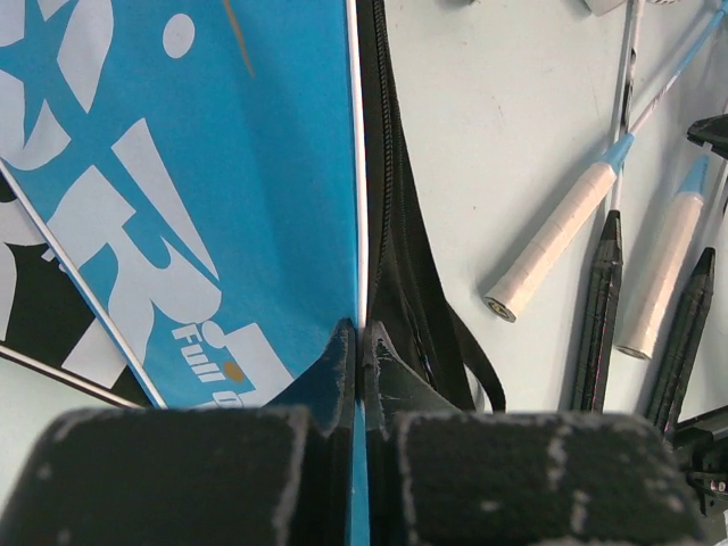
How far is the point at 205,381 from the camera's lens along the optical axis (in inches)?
9.05

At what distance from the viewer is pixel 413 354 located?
0.31 metres

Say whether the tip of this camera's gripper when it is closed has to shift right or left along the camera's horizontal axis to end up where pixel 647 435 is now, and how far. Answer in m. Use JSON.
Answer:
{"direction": "right", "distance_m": 0.023}

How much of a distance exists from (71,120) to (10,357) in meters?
0.13

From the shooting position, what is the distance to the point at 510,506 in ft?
0.10

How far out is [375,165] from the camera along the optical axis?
0.451ft

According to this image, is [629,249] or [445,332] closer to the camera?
[445,332]

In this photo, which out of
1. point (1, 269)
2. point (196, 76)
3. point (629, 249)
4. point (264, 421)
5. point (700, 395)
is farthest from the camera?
point (700, 395)

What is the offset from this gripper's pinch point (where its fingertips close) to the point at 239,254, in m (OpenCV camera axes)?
(-0.053, -0.027, 0.039)

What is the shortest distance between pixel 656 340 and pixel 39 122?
1.729ft

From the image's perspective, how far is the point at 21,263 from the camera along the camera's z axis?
0.786 feet

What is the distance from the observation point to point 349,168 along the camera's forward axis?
0.14 meters

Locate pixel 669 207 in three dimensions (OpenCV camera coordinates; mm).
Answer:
(291, -67, 425)

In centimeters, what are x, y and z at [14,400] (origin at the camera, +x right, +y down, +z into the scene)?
(-19.6, 6.9, 24.3)

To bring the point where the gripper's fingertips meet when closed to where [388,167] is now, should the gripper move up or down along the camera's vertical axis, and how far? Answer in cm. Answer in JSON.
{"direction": "up", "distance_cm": 5.2}

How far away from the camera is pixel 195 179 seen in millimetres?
191

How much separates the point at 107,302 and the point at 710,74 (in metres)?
0.59

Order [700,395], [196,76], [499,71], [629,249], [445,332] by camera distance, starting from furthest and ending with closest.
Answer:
1. [700,395]
2. [629,249]
3. [499,71]
4. [445,332]
5. [196,76]

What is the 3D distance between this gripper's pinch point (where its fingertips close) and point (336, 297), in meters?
0.01

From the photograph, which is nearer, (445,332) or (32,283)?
(32,283)

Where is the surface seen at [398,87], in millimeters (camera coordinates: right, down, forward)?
(23, -140, 326)

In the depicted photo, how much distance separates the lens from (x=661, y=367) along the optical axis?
0.44 meters

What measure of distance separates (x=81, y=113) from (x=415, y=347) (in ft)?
0.77

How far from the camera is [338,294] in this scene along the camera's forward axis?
0.15m

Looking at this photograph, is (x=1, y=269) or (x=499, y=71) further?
(x=499, y=71)

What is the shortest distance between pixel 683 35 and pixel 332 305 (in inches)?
19.77

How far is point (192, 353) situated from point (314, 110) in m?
0.15
